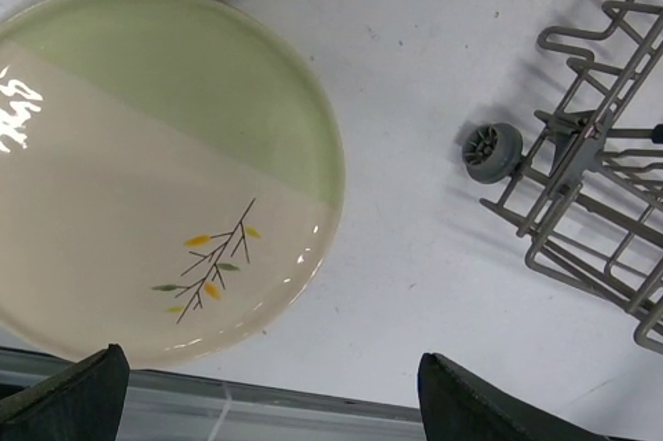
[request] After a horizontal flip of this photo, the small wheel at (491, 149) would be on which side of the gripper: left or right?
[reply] Left.
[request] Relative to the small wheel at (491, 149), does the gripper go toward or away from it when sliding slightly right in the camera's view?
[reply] Toward.
